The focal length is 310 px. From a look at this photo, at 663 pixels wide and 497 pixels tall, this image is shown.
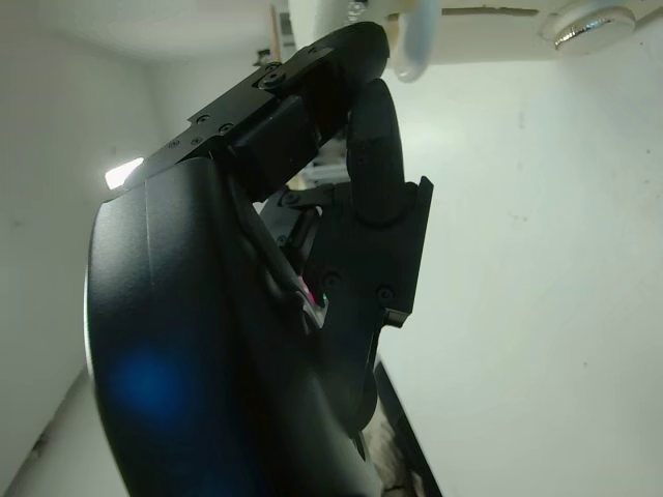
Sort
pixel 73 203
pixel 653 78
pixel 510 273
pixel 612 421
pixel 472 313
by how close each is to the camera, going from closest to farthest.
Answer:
pixel 653 78 < pixel 612 421 < pixel 510 273 < pixel 472 313 < pixel 73 203

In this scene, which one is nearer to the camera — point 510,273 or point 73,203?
point 510,273

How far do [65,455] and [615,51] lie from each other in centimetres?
386.5

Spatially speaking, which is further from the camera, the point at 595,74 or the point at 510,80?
the point at 510,80

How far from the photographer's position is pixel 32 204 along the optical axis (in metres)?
2.334

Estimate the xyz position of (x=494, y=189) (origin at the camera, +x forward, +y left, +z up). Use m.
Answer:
(0.267, -0.149, 0.043)

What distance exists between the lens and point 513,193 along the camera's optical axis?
244mm

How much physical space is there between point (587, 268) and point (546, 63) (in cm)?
13.1

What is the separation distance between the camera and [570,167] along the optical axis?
0.189m

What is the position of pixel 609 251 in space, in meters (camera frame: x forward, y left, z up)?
(0.172, -0.162, -0.006)

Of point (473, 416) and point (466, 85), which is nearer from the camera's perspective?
point (466, 85)

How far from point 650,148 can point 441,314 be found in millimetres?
321

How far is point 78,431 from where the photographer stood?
8.798ft

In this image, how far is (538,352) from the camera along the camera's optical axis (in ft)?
0.816

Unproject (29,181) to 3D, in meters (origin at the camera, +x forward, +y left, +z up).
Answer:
(2.305, 2.237, 0.445)

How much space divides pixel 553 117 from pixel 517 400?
249 millimetres

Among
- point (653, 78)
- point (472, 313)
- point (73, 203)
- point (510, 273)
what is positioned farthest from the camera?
point (73, 203)

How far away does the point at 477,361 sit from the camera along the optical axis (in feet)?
1.146

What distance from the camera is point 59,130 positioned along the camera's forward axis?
8.158 ft

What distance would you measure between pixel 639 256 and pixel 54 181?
333.5 centimetres

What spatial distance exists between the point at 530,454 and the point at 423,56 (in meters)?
0.350

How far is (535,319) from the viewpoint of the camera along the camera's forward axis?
0.246 m

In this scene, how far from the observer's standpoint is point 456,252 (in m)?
0.354
